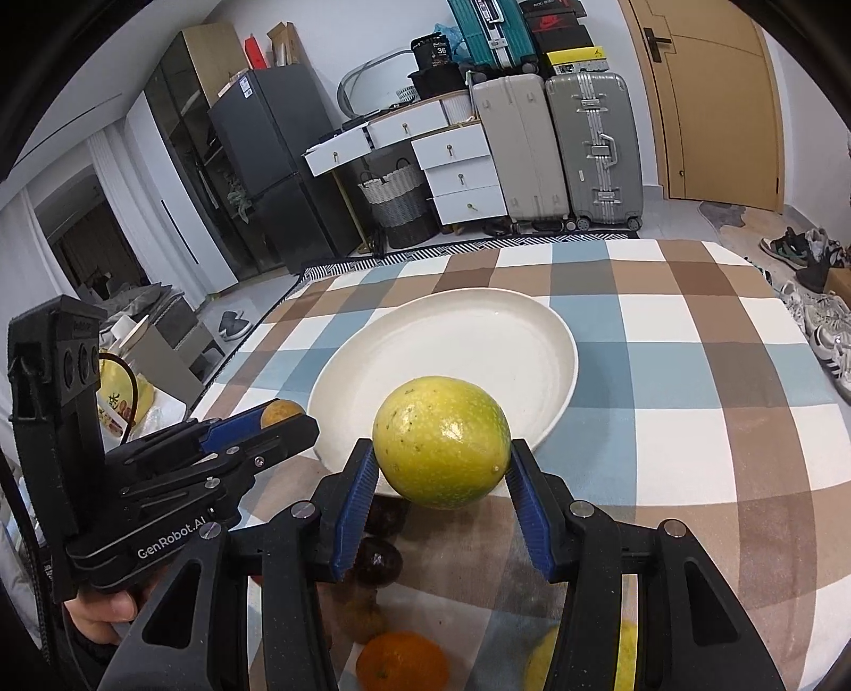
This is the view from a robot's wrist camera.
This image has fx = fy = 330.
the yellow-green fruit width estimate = 4.8 centimeters
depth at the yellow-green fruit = 10.4 centimeters
